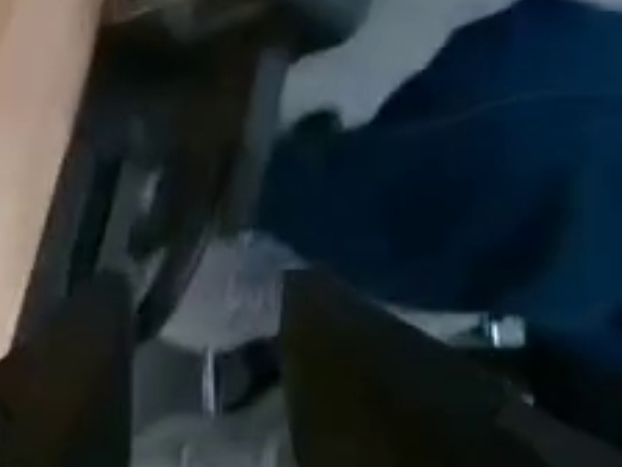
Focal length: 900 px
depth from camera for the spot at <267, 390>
around 8.6 inches

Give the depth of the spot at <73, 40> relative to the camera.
around 7.3 inches

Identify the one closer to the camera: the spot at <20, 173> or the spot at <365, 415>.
the spot at <365, 415>

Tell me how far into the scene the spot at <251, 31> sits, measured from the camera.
around 6.6 inches

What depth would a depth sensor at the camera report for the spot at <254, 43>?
around 6.7 inches

